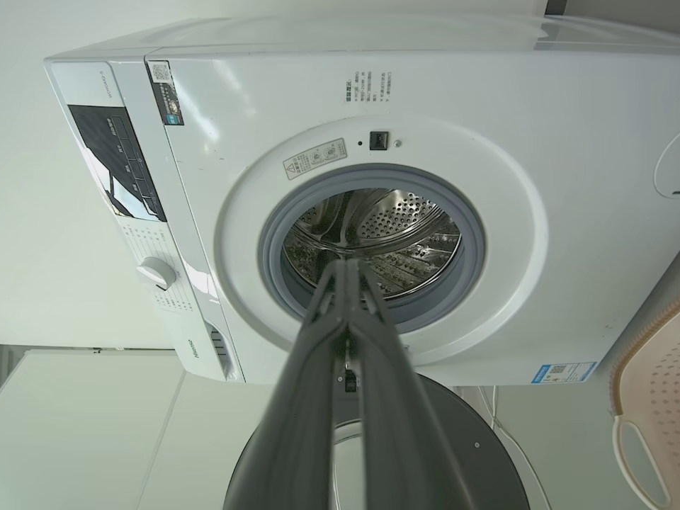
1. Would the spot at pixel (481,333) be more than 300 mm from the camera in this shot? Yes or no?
yes
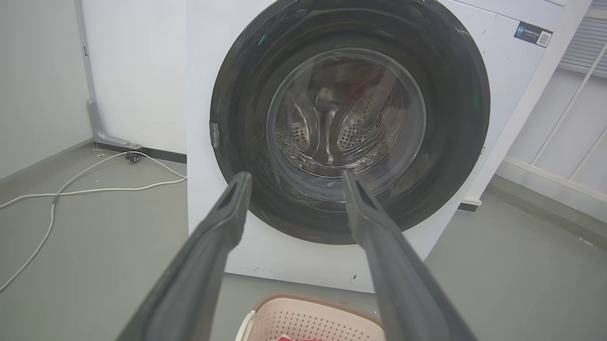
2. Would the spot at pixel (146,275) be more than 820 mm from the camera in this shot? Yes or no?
no
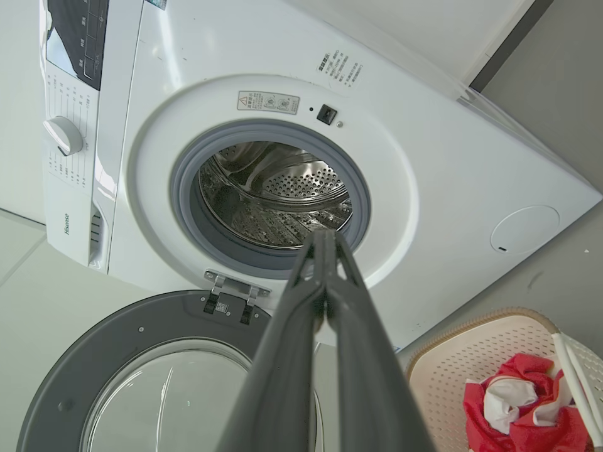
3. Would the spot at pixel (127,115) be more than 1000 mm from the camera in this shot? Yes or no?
no
